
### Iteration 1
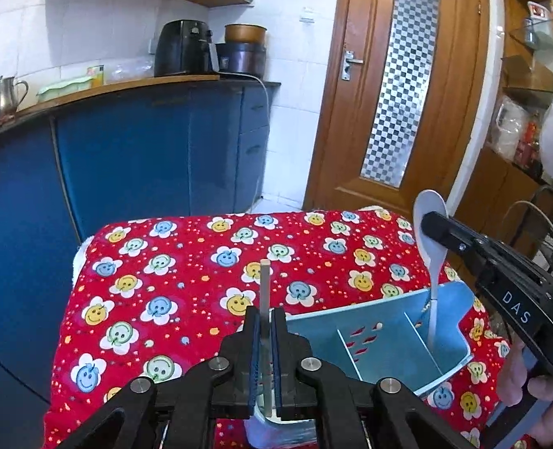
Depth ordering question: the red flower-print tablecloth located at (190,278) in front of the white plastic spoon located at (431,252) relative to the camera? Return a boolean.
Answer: false

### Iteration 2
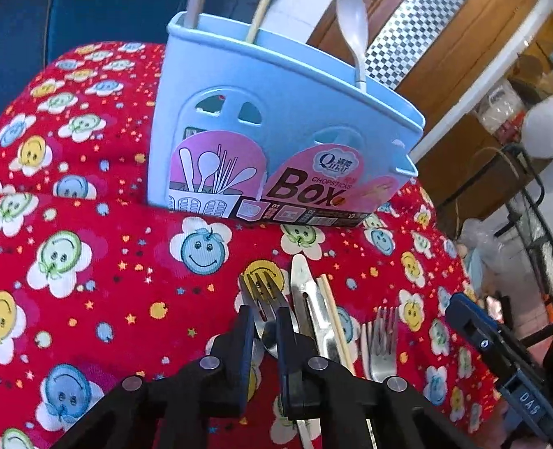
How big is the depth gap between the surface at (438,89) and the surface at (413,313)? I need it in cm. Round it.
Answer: about 87 cm
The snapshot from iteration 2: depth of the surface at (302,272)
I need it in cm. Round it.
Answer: about 16 cm
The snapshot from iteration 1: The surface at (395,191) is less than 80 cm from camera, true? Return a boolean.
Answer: false

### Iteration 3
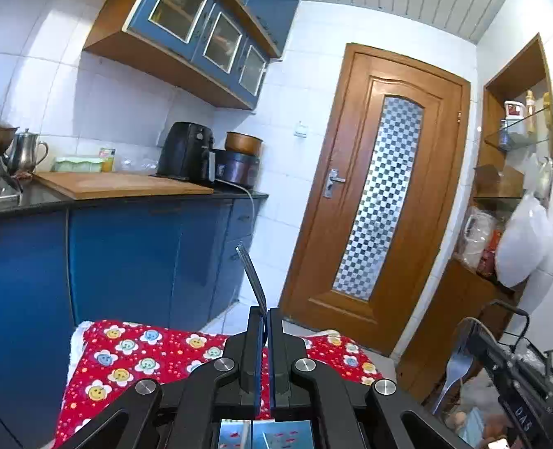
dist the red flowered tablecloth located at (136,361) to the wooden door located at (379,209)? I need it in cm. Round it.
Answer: about 142 cm
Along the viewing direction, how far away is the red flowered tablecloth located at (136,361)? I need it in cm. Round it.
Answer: about 32 cm

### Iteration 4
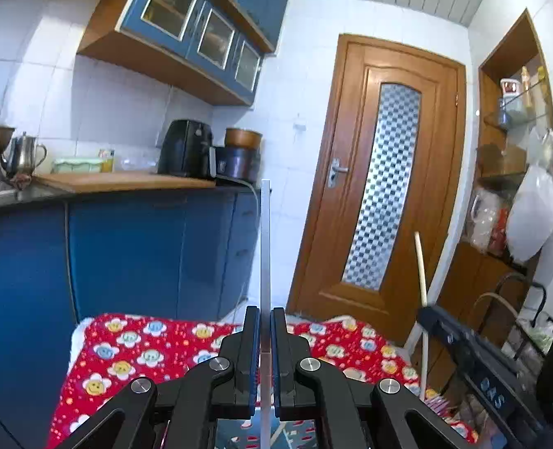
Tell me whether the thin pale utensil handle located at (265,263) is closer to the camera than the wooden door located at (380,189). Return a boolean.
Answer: true

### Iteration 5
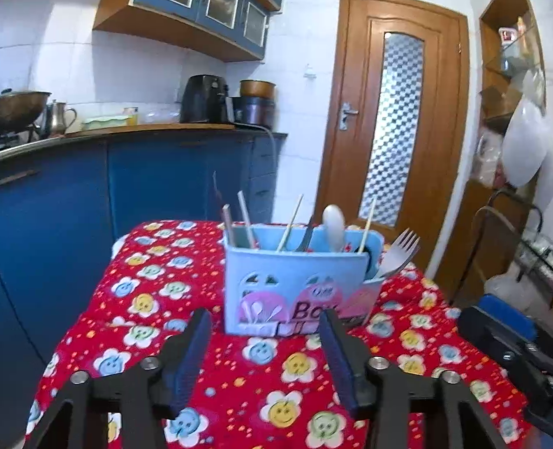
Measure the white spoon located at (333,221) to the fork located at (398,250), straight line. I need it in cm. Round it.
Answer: about 9 cm
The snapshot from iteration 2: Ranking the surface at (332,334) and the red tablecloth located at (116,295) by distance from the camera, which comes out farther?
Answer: the surface at (332,334)
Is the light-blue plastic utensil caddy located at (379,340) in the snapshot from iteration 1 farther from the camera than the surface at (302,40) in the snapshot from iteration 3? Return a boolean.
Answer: false
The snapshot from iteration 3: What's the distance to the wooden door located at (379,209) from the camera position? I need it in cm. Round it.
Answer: about 142 cm
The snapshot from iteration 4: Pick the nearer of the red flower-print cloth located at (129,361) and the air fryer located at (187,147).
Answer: the red flower-print cloth
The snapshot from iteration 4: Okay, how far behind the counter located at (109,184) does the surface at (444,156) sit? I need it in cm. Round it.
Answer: about 73 cm
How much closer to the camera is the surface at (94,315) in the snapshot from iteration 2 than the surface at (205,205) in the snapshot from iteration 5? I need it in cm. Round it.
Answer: 97 cm
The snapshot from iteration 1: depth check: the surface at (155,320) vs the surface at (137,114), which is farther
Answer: the surface at (137,114)
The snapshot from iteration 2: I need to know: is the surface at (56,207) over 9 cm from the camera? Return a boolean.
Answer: true
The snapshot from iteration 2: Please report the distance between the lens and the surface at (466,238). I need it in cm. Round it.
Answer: about 50 cm
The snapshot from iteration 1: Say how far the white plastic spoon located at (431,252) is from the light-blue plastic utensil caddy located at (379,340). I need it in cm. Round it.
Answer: about 8 cm
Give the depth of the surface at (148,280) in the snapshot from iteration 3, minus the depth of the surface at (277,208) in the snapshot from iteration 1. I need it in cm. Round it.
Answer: -88 cm
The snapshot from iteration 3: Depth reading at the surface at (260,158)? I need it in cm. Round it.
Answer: about 160 cm
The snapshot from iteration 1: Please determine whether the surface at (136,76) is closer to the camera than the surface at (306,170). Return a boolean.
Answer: true
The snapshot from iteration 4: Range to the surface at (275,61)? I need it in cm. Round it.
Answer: about 148 cm
